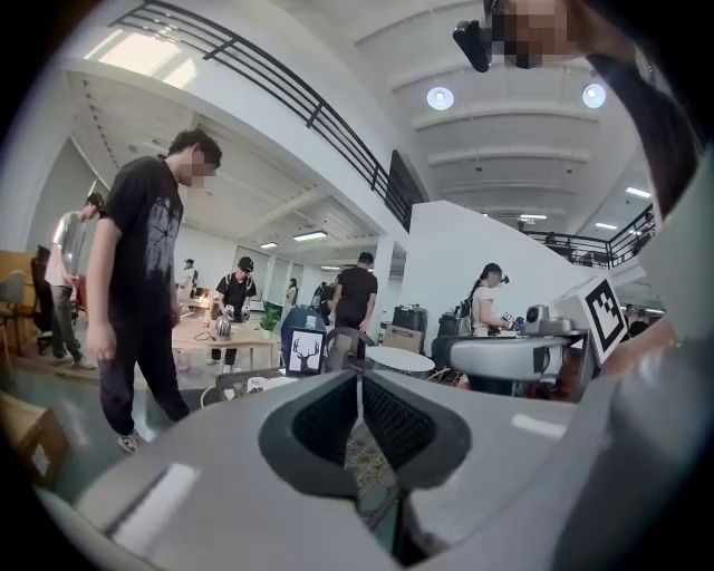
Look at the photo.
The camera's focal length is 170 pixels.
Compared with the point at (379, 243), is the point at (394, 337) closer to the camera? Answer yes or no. Yes.
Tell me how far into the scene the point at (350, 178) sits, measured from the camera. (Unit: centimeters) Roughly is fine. Around 211 cm.
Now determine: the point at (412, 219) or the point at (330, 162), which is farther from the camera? It's the point at (412, 219).
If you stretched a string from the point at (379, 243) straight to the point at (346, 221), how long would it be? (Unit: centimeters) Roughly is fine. Somewhere around 87 cm.
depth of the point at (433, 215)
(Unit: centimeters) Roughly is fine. It's roughly 339 cm from the lens.
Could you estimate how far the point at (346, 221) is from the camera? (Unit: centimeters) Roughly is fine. 335 cm, roughly.
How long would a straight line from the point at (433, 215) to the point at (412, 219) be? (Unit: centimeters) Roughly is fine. Close to 49 cm.
